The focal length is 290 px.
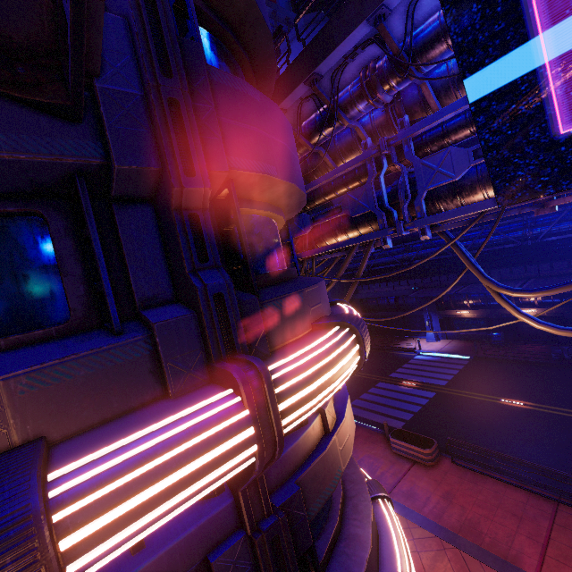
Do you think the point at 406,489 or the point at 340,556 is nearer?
the point at 340,556

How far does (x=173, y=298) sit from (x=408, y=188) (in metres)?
6.42

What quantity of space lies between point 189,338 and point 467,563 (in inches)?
491

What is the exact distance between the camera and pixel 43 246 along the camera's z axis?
9.64ft

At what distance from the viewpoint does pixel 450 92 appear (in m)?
6.89

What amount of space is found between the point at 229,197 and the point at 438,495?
14.5 m

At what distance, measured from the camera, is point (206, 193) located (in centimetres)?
305

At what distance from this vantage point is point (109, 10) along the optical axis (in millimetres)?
3178

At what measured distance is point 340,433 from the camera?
468 cm

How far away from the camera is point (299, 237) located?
11.0 m

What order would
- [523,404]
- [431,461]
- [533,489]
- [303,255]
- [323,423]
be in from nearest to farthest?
[323,423] < [303,255] < [533,489] < [431,461] < [523,404]

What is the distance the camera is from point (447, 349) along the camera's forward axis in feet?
88.8

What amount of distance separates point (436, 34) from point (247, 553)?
9273mm

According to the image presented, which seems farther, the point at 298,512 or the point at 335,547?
the point at 335,547

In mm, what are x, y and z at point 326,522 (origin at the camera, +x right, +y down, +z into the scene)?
(747, 4343, 5254)

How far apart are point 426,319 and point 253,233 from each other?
100 ft

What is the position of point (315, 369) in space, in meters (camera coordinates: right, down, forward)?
(0.32, 0.92, 3.14)

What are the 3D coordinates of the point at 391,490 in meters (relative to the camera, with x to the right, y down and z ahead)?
(4.66, 8.99, 12.59)

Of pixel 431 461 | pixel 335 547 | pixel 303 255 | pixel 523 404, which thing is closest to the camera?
pixel 335 547

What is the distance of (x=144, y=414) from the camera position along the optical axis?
8.29 feet

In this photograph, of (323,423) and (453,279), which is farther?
(453,279)

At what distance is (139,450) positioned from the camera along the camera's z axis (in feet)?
6.56

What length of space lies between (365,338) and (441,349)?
27.2m
